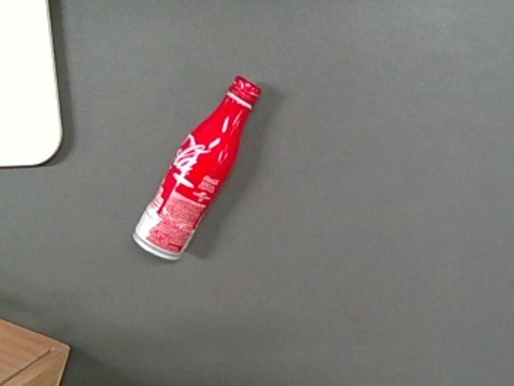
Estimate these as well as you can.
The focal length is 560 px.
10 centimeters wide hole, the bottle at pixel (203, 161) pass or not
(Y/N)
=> Y
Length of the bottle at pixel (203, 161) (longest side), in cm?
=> 18.7 centimeters
